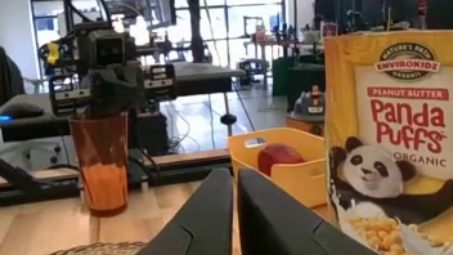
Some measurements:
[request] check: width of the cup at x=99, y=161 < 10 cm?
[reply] yes
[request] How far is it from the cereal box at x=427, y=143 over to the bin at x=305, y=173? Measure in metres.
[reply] 0.269 m
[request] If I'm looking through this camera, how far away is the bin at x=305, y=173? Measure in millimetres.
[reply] 609 mm
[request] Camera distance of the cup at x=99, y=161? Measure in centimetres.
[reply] 63.2 cm
